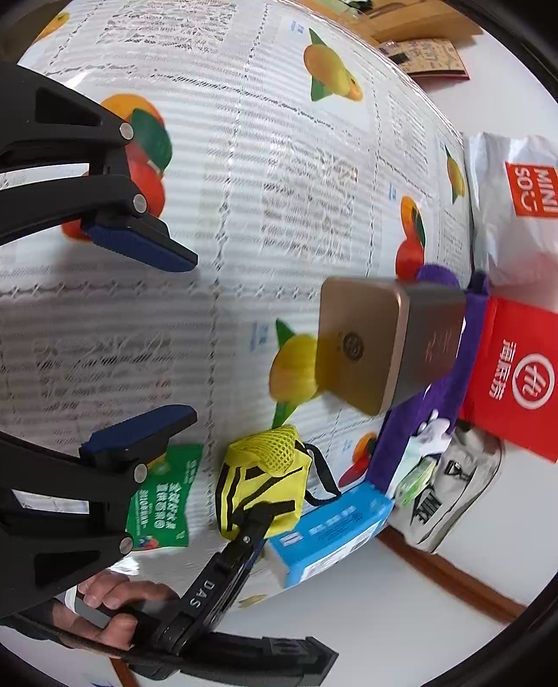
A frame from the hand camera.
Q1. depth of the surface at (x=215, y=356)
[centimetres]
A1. 15 centimeters

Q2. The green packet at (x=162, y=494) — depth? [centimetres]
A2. 15 centimeters

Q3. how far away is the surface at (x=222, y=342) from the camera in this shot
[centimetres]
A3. 15 centimeters

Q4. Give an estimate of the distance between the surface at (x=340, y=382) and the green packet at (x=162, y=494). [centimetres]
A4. 14 centimeters

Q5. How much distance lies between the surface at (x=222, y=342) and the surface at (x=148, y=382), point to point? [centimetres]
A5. 5 centimeters

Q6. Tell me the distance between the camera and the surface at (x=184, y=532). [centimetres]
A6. 17 centimeters

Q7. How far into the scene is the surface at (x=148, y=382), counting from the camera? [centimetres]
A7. 13 centimeters

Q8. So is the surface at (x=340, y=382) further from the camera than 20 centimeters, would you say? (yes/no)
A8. no

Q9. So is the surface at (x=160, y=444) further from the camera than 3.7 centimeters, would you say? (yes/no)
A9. yes

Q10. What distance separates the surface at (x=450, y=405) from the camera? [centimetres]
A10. 36 centimeters

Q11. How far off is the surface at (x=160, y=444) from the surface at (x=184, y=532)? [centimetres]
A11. 16 centimeters

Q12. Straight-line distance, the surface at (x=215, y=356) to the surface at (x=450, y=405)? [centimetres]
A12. 42 centimeters

